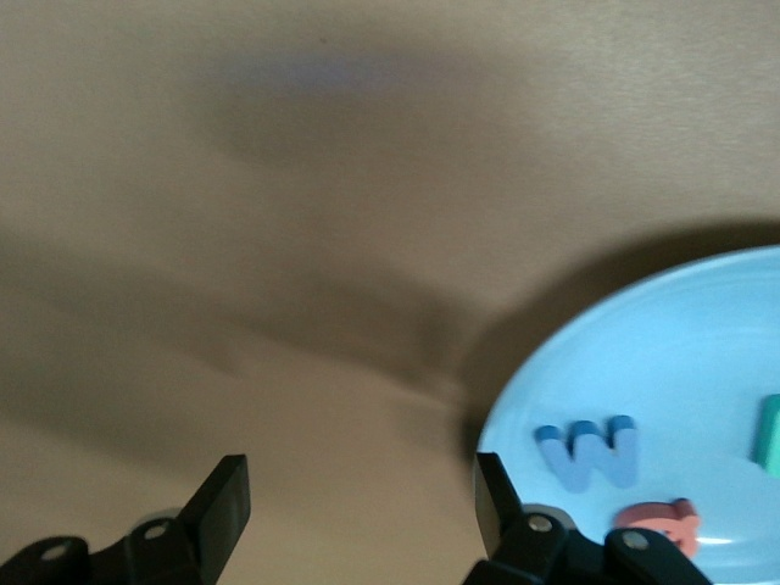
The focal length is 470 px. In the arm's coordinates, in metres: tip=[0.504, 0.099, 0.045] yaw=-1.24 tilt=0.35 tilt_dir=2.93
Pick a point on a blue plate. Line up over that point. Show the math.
Blue plate: pixel (695, 354)
Where the gripper would land: (387, 388)
Error right in the picture: about 0.116 m
Error up in the picture: about 0.031 m
Picture right, in the arm's axes = (cos(yaw), sin(yaw)) = (cos(-1.24), sin(-1.24)) = (0.325, -0.946)
Picture up, in the arm's axes = (-sin(yaw), cos(yaw)) = (0.946, 0.325)
Move = error right * picture right + error up * picture up = 0.116 * (0.325, -0.946) + 0.031 * (0.946, 0.325) = (0.067, -0.100) m
Goal = tip + move = (0.504, 0.099) + (0.067, -0.100) = (0.571, -0.001) m
Length of the move = sqrt(0.067^2 + (-0.100)^2) = 0.120 m
Lined up already (within 0.02 m)? 0.120 >= 0.02, so no
